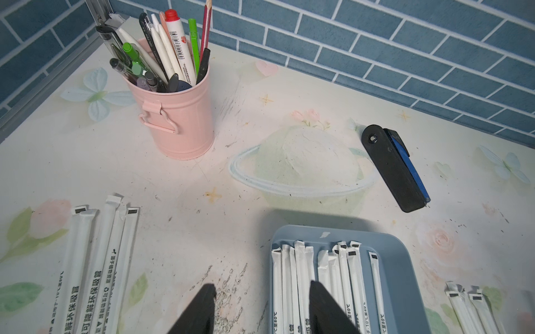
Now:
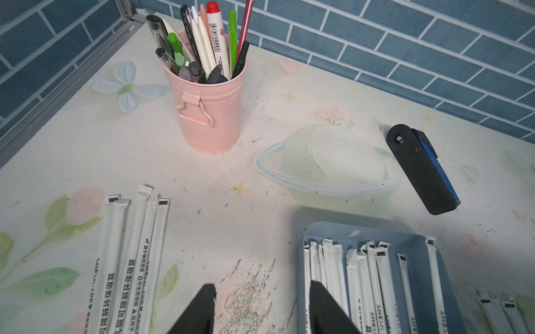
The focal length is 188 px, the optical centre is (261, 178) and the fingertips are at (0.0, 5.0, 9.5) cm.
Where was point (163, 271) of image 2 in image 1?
[131, 281]
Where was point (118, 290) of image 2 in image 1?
[83, 303]
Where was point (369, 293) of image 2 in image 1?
[339, 293]
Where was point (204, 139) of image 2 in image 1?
[174, 146]
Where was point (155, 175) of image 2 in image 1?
[125, 184]
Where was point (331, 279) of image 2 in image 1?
[302, 280]
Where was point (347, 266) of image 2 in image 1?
[318, 267]
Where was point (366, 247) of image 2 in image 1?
[338, 247]
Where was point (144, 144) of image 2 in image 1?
[114, 152]
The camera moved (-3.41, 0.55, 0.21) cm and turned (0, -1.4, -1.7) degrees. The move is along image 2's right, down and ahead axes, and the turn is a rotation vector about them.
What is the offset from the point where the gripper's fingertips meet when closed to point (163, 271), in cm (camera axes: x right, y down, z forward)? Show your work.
In image 1: (131, 281)
Lens distortion: small
With the camera's turn undone = (131, 281) rotated by (0, 1.4, 1.7) degrees = (135, 276)
Disparity in x = 135 - 163 = -28 px
Pixels from centre = 135 - 261 = -126 px
Depth = (focal length * move right - pixels from centre * move ahead) / disparity = (188 * (-3.41) - (-126) * 0.21) / (-28) = (-641.08 - (-26.46)) / (-28) = -614.62 / (-28) = 22.0 cm
Right of the camera ~ -11.5 cm
Down from the camera ~ 10.2 cm
From the fingertips = (right, down, depth) - fingertips = (-11.5, 10.2, 22.0) - (0.0, 5.0, 9.5) = (-11.5, 5.2, 12.5) cm
Between the fingers? no
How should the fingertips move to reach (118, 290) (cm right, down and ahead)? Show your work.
In image 1: (83, 303)
Lens distortion: small
With the camera's turn undone = (83, 303) rotated by (0, 1.4, 1.7) degrees = (88, 295)
Disparity in x = 88 - 118 = -30 px
Pixels from centre = 88 - 261 = -173 px
Depth = (focal length * move right - pixels from centre * move ahead) / disparity = (188 * (-3.41) - (-173) * 0.21) / (-30) = (-641.08 - (-36.33)) / (-30) = -604.75 / (-30) = 20.2 cm
Right of the camera ~ -15.4 cm
Down from the camera ~ 11.3 cm
From the fingertips = (right, down, depth) - fingertips = (-15.4, 11.3, 20.2) - (0.0, 5.0, 9.5) = (-15.4, 6.3, 10.7) cm
Between the fingers? no
